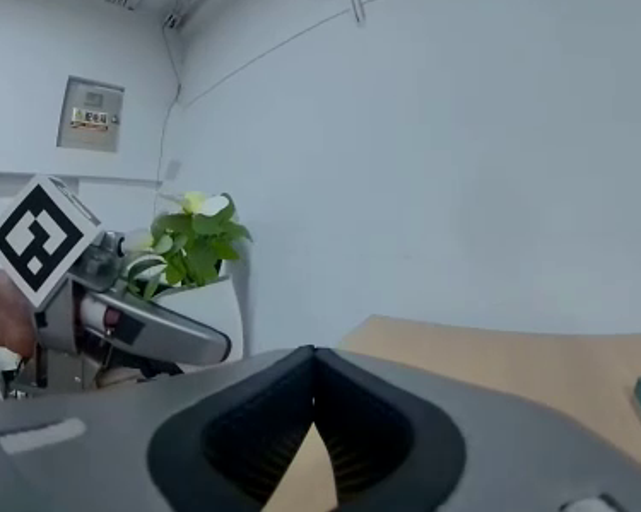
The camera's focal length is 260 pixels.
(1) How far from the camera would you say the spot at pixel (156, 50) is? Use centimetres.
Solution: That's 151.1 centimetres.
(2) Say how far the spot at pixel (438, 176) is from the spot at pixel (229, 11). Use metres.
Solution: Around 1.834 metres, point to point.
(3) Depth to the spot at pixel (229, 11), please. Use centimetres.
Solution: It's roughly 128.7 centimetres from the lens.
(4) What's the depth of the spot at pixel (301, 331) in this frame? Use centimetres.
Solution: The spot at pixel (301, 331) sits about 125.1 centimetres away.
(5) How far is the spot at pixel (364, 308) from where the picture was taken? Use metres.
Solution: Roughly 1.036 metres.
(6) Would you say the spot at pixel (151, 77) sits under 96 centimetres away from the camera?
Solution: Nope
